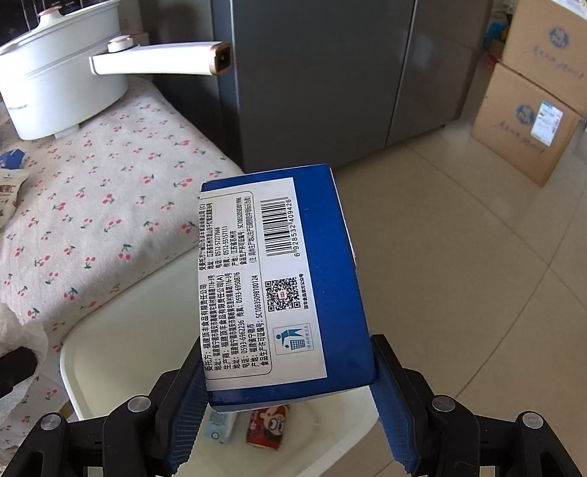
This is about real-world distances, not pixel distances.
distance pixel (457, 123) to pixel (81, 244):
1280 mm
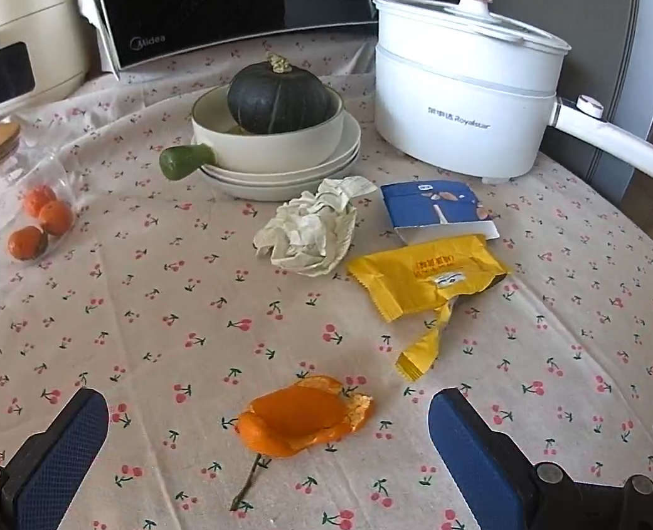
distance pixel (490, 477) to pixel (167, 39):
463 mm
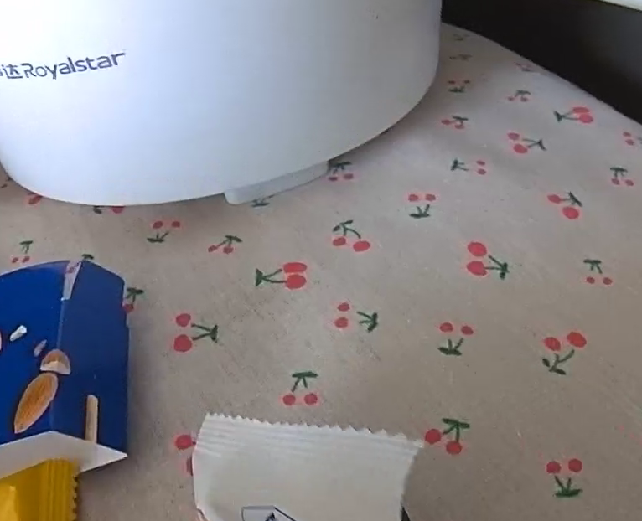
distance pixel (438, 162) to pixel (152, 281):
118 mm
